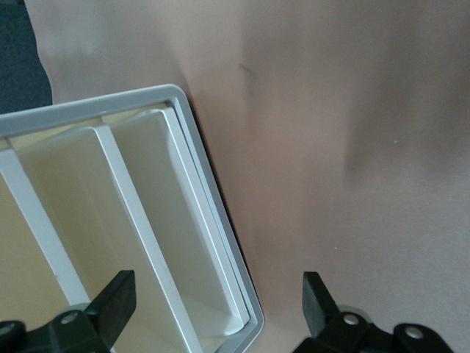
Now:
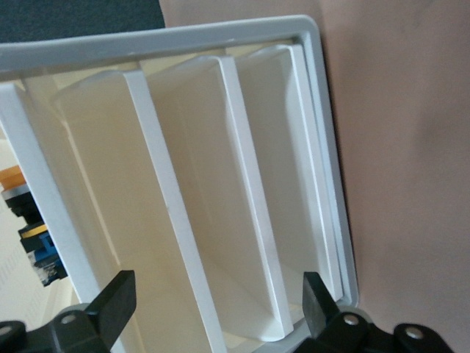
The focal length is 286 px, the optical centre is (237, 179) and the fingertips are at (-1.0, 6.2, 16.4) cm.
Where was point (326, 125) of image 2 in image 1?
[206, 176]
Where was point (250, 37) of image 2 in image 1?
[121, 108]
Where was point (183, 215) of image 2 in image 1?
[75, 279]
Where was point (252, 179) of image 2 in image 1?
[143, 231]
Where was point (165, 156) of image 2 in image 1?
[47, 226]
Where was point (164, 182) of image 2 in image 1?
[49, 253]
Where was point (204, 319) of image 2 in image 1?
out of view
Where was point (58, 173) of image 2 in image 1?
out of view
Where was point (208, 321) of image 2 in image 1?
out of view
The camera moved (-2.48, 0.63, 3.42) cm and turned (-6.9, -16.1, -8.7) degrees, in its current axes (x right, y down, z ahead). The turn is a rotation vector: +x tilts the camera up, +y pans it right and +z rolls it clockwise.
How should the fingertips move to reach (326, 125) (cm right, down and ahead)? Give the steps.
In image 1: (206, 176)
Lens distortion: small
Corrected for the turn = (206, 176) rotated by (6.9, 16.1, 8.7) degrees = (290, 142)
Disparity in x = 290 - 326 = -36 px
Pixels from centre = 290 - 237 = 53 px
Depth = (focal length * move right - pixels from centre * move ahead) / disparity = (286 * (-2.48) - 53 * 3.42) / (-36) = (-709.28 - 181.26) / (-36) = -890.54 / (-36) = 24.7 cm
Right of the camera = (x - centre x) * depth / focal length = (326 - 237) * 24.7 / 286 = 7.7 cm
Down from the camera = (y - centre y) * depth / focal length = (125 - 179) * 24.7 / 286 = -4.7 cm
From the fingertips = (right, down, depth) - fingertips = (7.7, -4.7, 24.7) - (-1.0, 6.2, 16.4) = (8.7, -10.9, 8.3) cm
Between the fingers? no
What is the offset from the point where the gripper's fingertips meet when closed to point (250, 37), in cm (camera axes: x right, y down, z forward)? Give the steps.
In image 1: (121, 108)
Lens distortion: small
Corrected for the turn = (121, 108) rotated by (6.9, 16.1, 8.7) degrees = (218, 65)
Disparity in x = 218 - 250 = -32 px
Pixels from centre = 218 - 237 = -19 px
Depth = (focal length * move right - pixels from centre * move ahead) / disparity = (286 * (-2.48) - (-19) * 3.42) / (-32) = (-709.28 - (-64.98)) / (-32) = -644.3 / (-32) = 20.1 cm
Right of the camera = (x - centre x) * depth / focal length = (250 - 237) * 20.1 / 286 = 0.9 cm
Down from the camera = (y - centre y) * depth / focal length = (37 - 179) * 20.1 / 286 = -10.0 cm
From the fingertips = (right, down, depth) - fingertips = (0.9, -10.0, 20.1) - (-1.0, 6.2, 16.4) = (1.9, -16.2, 3.7) cm
Between the fingers? no
